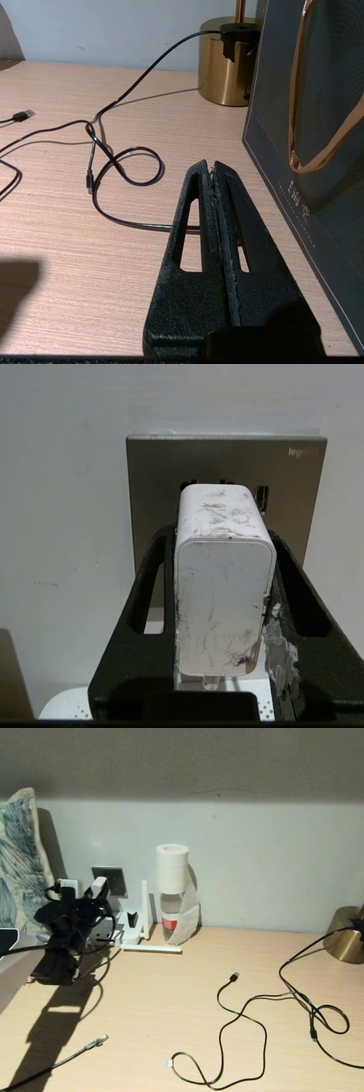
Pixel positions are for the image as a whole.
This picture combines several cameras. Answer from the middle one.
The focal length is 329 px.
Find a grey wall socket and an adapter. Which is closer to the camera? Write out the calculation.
Grey wall socket: pixel (299, 495), depth ≈ 15.8 cm
Adapter: pixel (224, 591), depth ≈ 9.9 cm
Comparison: 9.9 < 15.8
Closer to the camera: adapter
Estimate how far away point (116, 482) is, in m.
0.163
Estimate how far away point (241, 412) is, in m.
0.148
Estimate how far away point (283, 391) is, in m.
0.145
